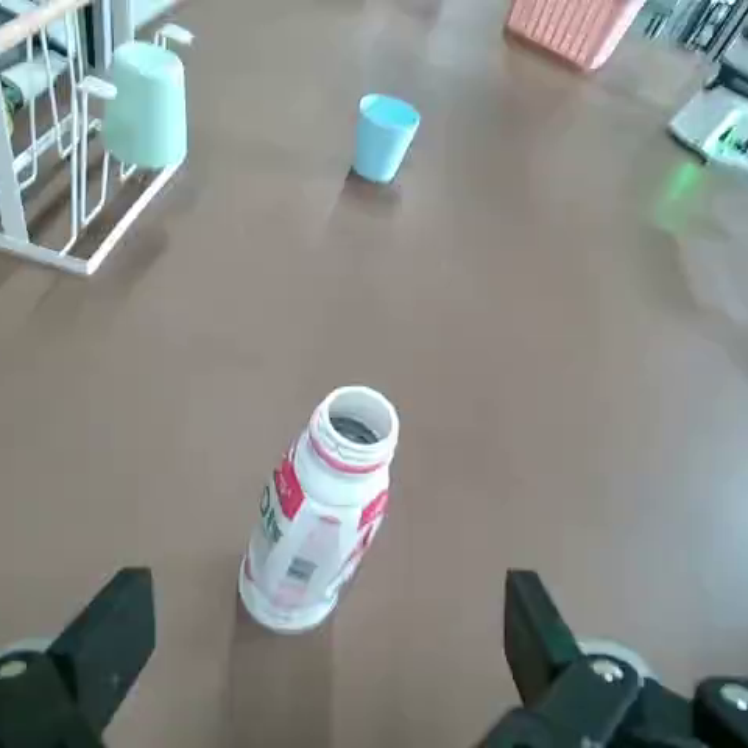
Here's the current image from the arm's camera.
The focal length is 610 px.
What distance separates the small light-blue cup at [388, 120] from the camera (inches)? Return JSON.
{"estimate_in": 30.6}
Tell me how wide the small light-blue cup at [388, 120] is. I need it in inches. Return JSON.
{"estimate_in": 2.6}
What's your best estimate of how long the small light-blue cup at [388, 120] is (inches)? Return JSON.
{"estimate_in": 4.2}
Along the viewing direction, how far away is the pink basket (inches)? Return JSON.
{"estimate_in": 50.2}
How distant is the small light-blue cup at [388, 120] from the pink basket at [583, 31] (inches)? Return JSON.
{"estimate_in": 30.6}
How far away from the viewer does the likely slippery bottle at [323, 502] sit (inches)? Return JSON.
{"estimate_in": 11.1}
